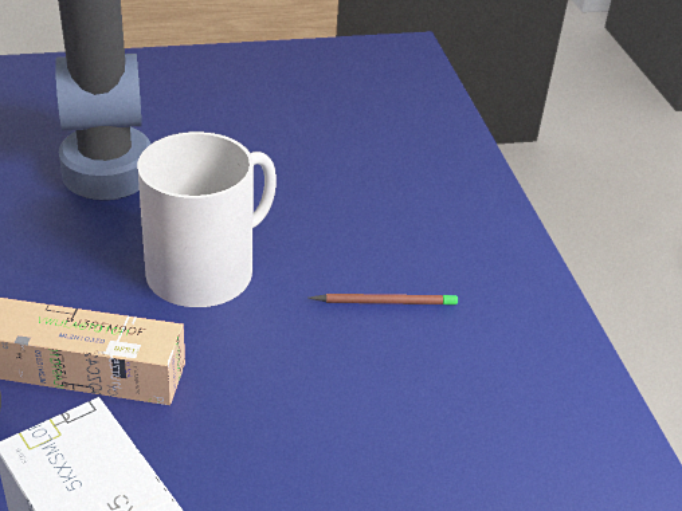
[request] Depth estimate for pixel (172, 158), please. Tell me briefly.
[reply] 852 millimeters or so.
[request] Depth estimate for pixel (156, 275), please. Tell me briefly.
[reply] 843 millimeters or so.
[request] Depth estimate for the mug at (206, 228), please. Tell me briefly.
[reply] 798 millimeters or so.
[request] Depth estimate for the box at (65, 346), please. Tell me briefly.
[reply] 744 millimeters or so.
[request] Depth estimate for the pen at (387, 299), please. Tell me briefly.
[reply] 862 millimeters or so.
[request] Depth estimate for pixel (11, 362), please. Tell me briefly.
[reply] 758 millimeters or so.
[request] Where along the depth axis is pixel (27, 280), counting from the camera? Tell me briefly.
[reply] 860 millimeters from the camera.
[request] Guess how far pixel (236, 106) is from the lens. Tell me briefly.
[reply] I'd estimate 1091 millimeters.
